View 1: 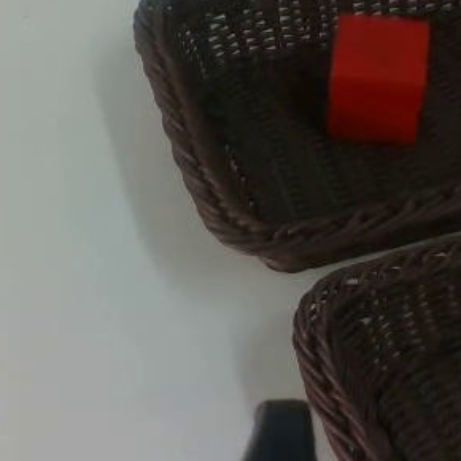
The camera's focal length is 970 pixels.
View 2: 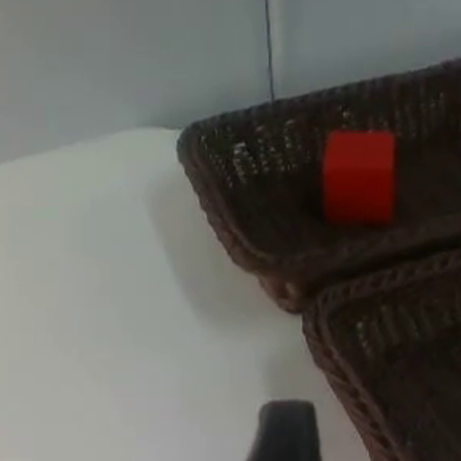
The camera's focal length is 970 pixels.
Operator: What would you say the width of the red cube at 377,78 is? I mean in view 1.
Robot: 0.050 meters.
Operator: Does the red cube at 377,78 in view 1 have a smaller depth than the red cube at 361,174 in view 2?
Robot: Yep.
